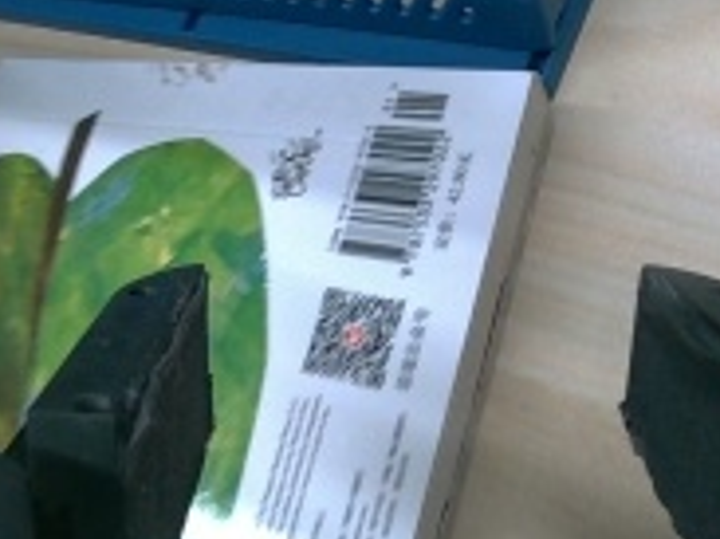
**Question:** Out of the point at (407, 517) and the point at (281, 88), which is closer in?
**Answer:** the point at (407, 517)

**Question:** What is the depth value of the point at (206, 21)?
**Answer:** 0.189 m

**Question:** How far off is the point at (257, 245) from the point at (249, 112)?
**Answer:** 0.028 m

